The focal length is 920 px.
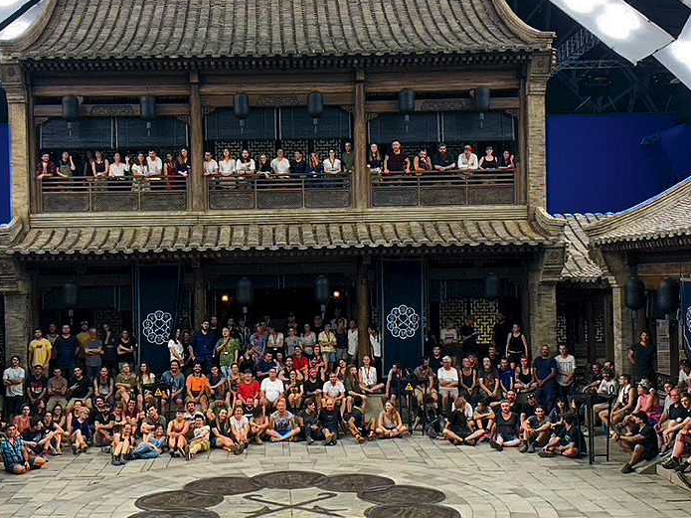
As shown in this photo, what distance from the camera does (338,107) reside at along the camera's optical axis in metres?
21.1

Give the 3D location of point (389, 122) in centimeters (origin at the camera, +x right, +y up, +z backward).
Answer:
(101, 318, -2139)

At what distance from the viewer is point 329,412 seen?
17.2 metres

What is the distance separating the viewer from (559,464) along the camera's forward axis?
49.6ft

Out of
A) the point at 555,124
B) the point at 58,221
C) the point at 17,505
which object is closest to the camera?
the point at 17,505

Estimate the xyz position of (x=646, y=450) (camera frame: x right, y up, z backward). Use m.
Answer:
(4.70, -3.00, -14.73)

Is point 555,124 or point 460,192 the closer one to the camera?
point 460,192

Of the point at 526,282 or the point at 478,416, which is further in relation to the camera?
the point at 526,282

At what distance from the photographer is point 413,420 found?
59.8 ft

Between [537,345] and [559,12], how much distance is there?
50.8ft

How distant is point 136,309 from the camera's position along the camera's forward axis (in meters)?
20.1

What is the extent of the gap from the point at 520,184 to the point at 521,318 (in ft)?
9.92

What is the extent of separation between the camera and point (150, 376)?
1816 cm

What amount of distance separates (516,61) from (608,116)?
1341 centimetres

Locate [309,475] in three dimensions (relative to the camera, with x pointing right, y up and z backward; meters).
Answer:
(-0.56, -3.34, -14.24)

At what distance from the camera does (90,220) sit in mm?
20267

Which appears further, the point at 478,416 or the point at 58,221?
the point at 58,221

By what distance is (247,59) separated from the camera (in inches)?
784

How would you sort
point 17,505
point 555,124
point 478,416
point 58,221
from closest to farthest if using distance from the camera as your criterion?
point 17,505
point 478,416
point 58,221
point 555,124

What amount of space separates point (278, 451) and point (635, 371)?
22.3ft

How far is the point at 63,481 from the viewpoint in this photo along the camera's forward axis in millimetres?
14021

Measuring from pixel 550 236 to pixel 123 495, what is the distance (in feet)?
35.2

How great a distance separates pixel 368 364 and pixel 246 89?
22.8 ft
